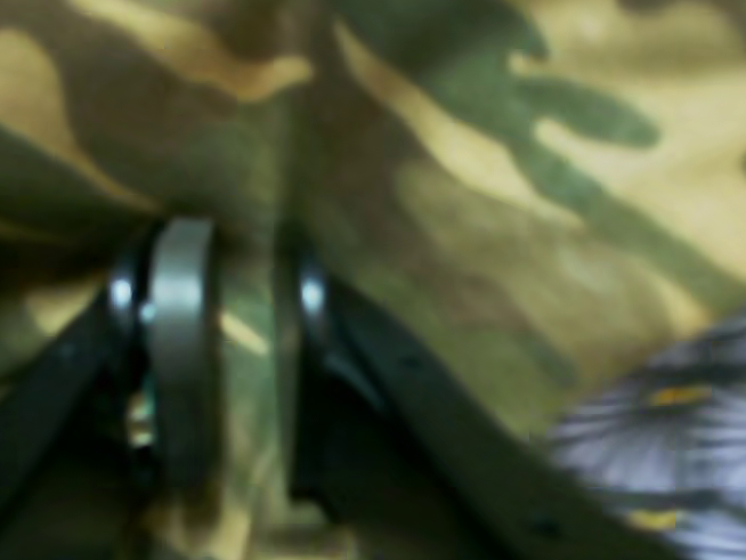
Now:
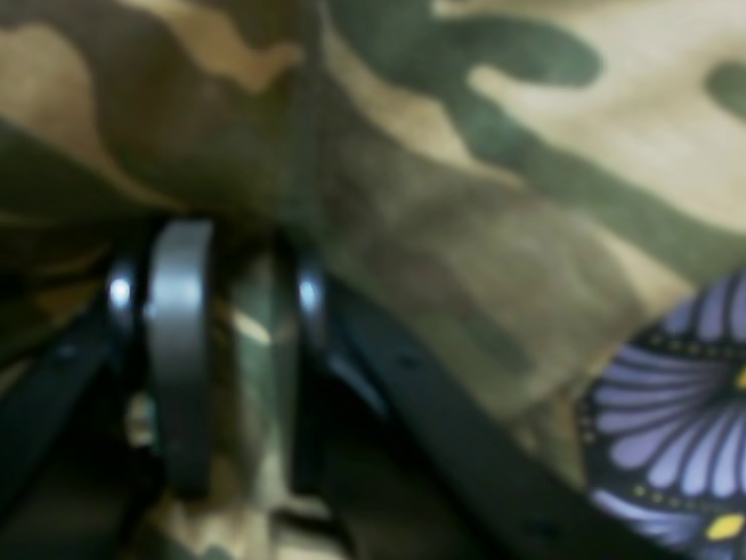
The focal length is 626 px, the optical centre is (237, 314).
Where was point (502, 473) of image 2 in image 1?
on the gripper
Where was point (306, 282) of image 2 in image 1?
on the gripper
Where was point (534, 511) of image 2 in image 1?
on the gripper
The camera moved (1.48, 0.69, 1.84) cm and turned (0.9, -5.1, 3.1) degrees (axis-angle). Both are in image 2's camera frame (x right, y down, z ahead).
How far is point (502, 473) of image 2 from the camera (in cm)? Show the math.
Match in image 1: it moves with the camera, so can't triangulate
Depth by eye ≈ 6.4 cm
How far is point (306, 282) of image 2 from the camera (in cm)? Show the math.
Match in image 1: it moves with the camera, so can't triangulate
Depth by eye ≈ 9.3 cm
